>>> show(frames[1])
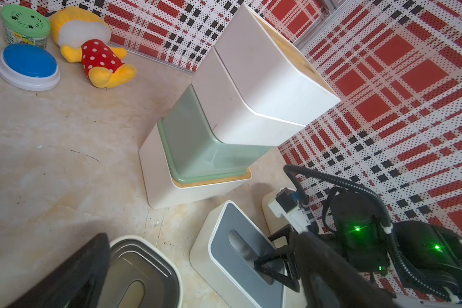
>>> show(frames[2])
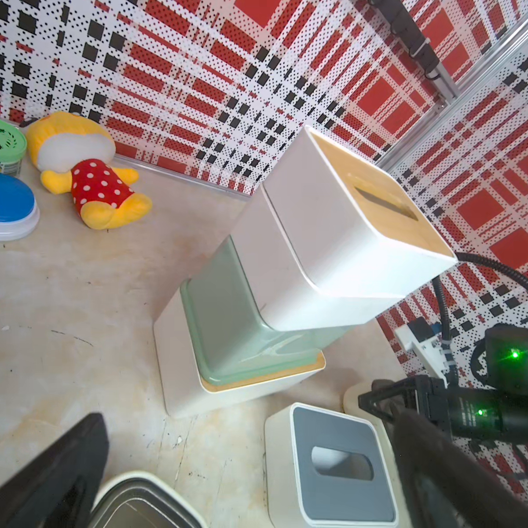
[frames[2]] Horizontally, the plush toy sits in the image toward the left.
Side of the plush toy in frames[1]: left.
